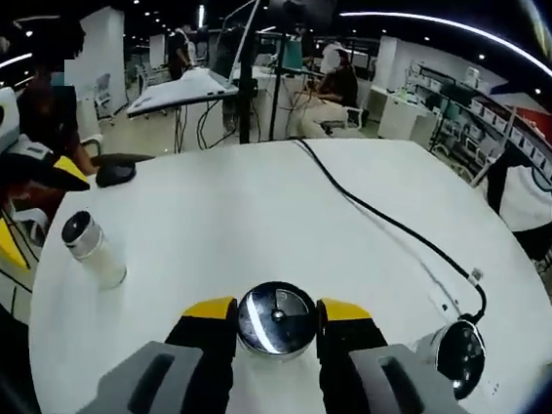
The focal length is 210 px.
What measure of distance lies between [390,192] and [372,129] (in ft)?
11.217

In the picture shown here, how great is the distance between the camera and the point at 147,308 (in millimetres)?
171

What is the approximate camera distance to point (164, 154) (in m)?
1.895

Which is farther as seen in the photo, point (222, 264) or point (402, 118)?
point (402, 118)

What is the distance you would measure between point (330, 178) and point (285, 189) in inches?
3.88

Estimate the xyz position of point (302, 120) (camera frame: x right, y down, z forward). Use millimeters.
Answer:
(245, -790, 1757)

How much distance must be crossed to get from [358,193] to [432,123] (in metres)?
3.731

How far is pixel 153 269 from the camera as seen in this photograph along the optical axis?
207 millimetres

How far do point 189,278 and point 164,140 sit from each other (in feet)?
8.176

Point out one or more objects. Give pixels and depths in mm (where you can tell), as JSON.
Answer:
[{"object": "shiny metal lid", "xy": [277, 320], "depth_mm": 91}, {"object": "black cable", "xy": [413, 233]}]

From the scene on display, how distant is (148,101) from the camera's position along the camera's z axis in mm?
375

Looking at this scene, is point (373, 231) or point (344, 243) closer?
point (344, 243)

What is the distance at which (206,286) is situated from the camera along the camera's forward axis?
204mm

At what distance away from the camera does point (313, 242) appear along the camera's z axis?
0.268 meters

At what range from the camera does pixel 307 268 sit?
23.8 cm

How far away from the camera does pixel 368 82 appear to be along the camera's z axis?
168.7 centimetres

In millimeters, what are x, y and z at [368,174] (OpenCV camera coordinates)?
(208, -74, 427)

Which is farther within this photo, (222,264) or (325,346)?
(222,264)
